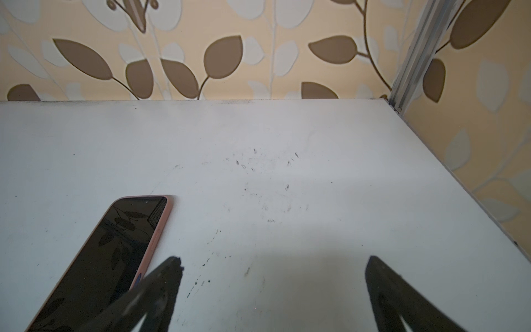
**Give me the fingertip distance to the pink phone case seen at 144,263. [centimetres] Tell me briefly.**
Measured from the fingertips, the pink phone case seen at 144,263 is 16.8 centimetres away.

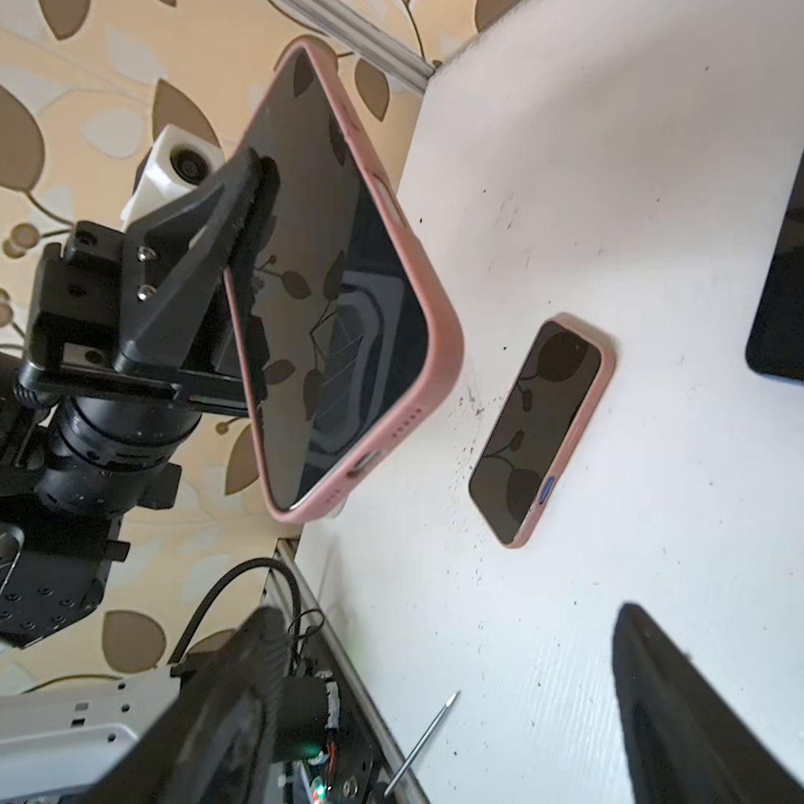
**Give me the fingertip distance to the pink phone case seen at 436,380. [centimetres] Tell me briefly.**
Measured from the fingertips, the pink phone case seen at 436,380 is 4.6 centimetres away.

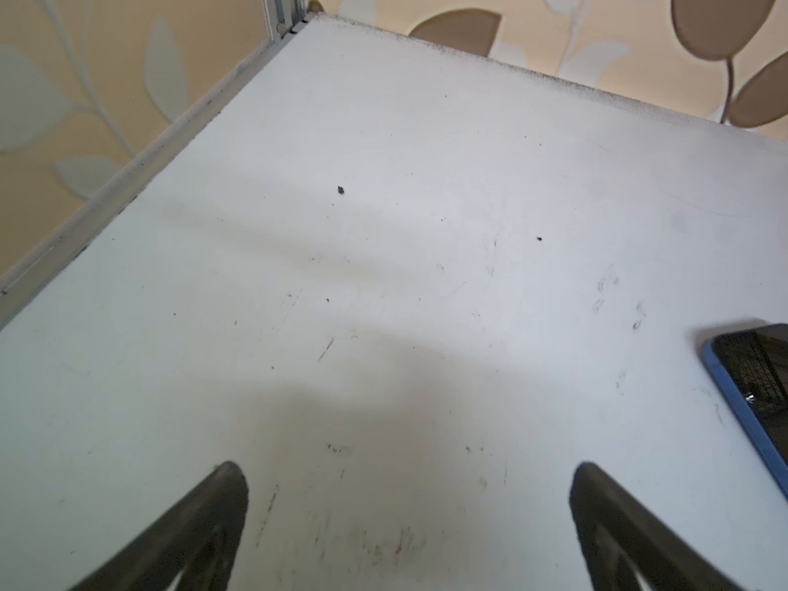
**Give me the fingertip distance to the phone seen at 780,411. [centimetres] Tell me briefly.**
Measured from the fingertips, the phone seen at 780,411 is 21.2 centimetres away.

